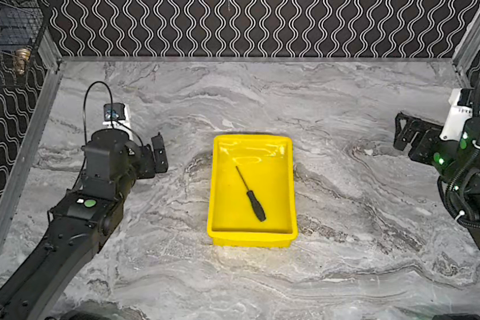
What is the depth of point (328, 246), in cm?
89.4
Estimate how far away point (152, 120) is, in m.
1.096
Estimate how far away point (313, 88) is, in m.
1.170
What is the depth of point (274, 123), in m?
1.094
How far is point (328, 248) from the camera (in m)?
0.892
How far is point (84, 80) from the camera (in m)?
1.206
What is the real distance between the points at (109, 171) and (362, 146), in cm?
65.1
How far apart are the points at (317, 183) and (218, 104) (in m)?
0.331
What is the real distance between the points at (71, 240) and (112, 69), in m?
0.733
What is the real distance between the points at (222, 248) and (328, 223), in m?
0.235
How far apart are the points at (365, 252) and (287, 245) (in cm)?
16.3
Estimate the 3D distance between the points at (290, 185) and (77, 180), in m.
0.436
